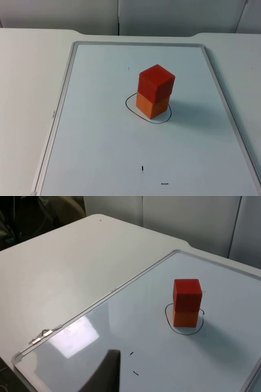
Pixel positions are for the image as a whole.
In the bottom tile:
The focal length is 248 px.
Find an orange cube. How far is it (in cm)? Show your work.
Position in the image: (187, 317)
Opposite edges: (172, 316), (197, 317)
Size in pixels = √((197 − 172)² + (317 − 316)²) = 25 px
True size ≈ 5.2 cm
Distance = focal length × true size / size in pixels = 248 × 5.2 / 25 = 51.6 cm
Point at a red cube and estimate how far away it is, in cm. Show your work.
Position in the image: (187, 295)
Opposite edges: (187, 279), (187, 311)
Size in pixels = 311 − 279 = 32 px
True size ≈ 6.7 cm
Distance = focal length × true size / size in pixels = 248 × 6.7 / 32 = 51.9 cm
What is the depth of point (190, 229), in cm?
91.2
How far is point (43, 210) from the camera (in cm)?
200.6
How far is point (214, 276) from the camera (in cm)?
70.3
